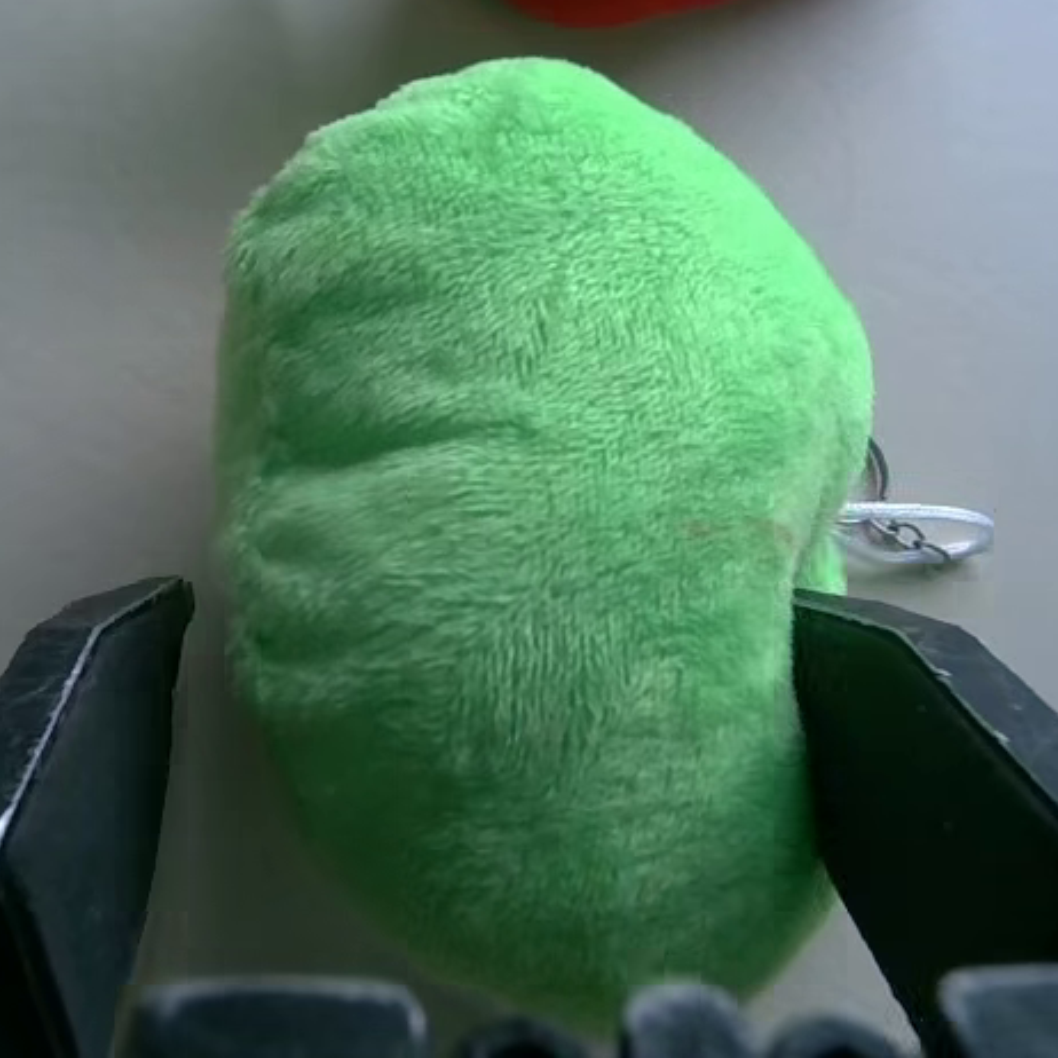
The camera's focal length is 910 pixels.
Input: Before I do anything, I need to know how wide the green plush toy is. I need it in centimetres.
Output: 6.9 centimeters
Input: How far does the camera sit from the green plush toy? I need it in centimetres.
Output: 7.4 centimeters
